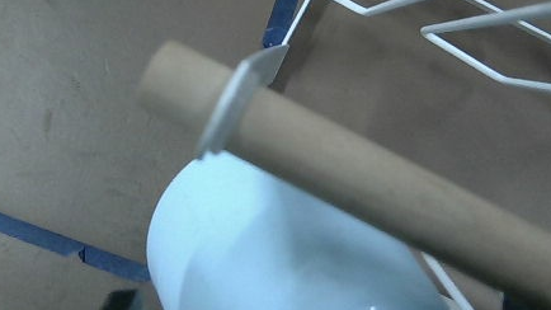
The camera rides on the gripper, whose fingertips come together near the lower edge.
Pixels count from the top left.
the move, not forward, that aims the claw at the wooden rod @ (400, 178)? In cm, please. Aligning the claw with the wooden rod @ (400, 178) in the gripper's own frame takes 1.1 centimeters to the right and 4.7 centimeters up.
